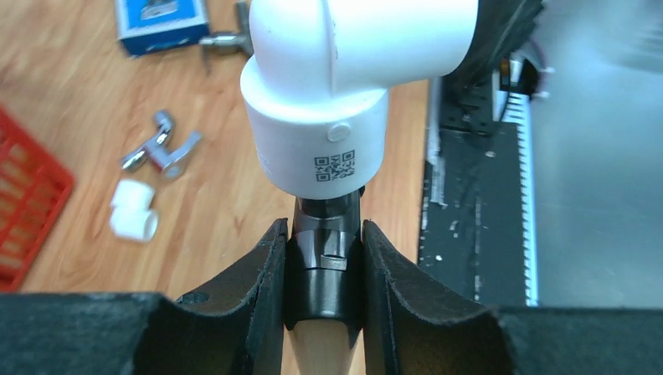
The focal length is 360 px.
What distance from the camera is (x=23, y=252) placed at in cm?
35.8

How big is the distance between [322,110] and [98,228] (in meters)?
0.408

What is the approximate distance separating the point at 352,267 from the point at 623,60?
60.9 cm

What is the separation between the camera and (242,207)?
1.359 ft

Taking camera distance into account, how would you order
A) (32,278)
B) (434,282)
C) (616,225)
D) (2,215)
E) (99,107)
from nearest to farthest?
1. (434,282)
2. (2,215)
3. (32,278)
4. (616,225)
5. (99,107)

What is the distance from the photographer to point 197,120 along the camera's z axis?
0.453m

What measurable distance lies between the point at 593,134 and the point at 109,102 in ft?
2.055

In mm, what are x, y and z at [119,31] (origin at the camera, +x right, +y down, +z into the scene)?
(-274, -202, 460)

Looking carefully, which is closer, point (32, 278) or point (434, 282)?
point (434, 282)

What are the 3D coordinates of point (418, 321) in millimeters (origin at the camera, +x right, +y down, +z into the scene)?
(15, 23, 61)

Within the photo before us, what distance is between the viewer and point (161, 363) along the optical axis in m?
0.041

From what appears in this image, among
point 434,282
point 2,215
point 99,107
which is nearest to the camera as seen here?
point 434,282

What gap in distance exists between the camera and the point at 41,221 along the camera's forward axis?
37.2 centimetres

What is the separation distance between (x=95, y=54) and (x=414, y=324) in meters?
0.576

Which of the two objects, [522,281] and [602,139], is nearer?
[522,281]

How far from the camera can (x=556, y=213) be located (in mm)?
424

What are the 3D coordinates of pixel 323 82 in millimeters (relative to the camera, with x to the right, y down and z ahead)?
(-2, -24, 84)

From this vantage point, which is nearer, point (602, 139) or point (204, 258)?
point (204, 258)

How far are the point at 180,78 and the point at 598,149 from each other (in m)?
0.550

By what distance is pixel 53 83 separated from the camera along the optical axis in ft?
1.524

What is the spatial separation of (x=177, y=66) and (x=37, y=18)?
22.2 cm

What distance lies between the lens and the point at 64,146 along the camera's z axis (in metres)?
0.432

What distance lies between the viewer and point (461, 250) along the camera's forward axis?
40.3cm
